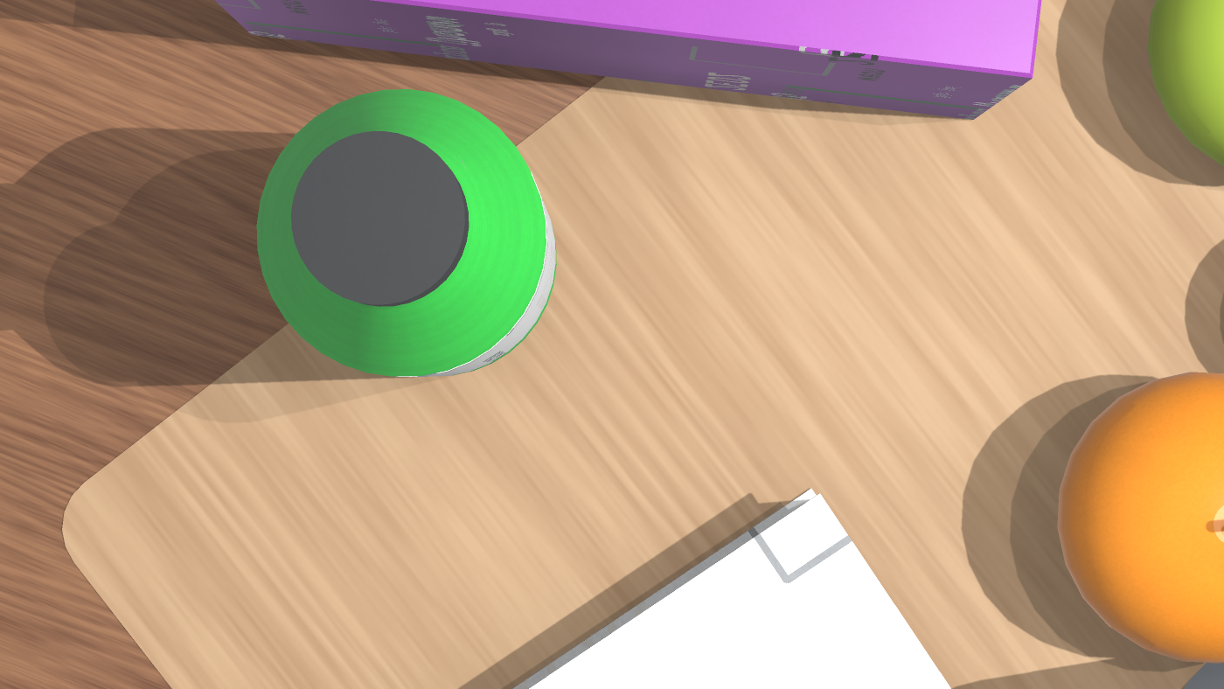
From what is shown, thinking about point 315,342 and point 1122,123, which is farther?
point 1122,123

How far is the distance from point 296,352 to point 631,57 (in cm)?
11.0

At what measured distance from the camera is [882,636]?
60.1 centimetres

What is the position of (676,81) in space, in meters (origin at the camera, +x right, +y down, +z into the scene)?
(0.015, -0.060, 0.622)

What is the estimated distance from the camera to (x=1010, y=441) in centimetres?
62.8

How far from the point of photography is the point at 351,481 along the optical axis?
62.8 cm

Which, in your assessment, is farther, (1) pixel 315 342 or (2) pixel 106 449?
(2) pixel 106 449

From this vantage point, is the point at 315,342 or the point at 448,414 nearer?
the point at 315,342

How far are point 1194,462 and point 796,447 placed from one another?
0.098 metres

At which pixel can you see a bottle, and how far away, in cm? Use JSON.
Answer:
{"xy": [406, 236], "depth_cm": 46.7}

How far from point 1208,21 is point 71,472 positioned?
0.276 meters

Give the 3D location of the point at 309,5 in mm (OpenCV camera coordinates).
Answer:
(-62, -70, 561)

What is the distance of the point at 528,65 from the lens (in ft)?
2.046

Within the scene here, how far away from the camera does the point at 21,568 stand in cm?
62.9

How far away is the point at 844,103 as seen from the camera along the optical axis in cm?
62.6

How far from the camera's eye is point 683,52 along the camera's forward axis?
0.564 metres

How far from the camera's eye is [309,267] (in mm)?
467

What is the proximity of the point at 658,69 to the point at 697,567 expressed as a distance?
0.116 metres
